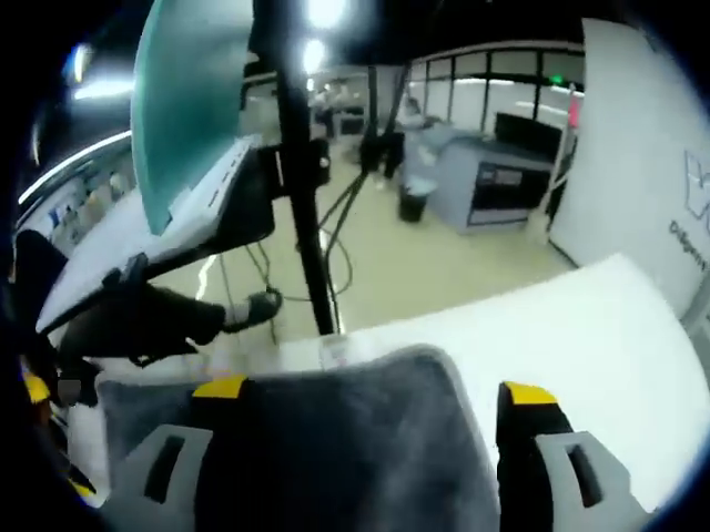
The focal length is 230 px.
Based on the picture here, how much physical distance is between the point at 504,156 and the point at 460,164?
1.183ft

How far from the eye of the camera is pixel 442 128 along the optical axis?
1.659m

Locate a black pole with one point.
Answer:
(300, 200)

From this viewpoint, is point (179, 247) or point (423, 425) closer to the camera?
point (179, 247)

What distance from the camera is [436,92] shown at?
361.7cm

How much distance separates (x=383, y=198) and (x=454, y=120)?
2.889 m

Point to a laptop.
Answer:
[190,193]

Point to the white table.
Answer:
(576, 321)

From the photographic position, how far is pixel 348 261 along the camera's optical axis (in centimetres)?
161.2

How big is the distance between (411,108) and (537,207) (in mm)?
1904

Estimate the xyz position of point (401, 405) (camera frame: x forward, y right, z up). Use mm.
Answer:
(155, 23, -96)

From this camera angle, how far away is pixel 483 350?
0.192 metres

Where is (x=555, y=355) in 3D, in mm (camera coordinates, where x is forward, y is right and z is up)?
(179, 193, -83)

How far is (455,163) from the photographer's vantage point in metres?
1.581

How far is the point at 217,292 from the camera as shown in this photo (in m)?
1.379

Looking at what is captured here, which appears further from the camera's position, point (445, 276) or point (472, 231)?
point (472, 231)

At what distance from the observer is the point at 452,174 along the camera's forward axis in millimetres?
1650

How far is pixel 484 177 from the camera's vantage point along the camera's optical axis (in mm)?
1483

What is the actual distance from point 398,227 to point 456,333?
1.793 m

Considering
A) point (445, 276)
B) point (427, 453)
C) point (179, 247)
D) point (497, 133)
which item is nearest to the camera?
point (179, 247)

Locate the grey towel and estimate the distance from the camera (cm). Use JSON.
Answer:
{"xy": [355, 432], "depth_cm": 13.8}
